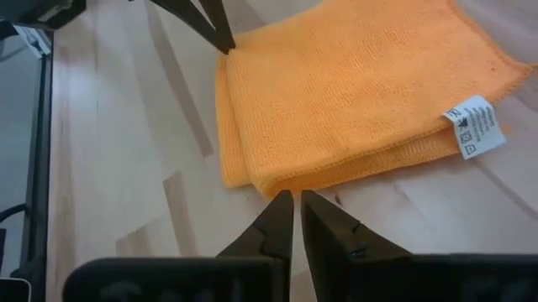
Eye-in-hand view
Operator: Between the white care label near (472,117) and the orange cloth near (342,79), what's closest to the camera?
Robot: the white care label
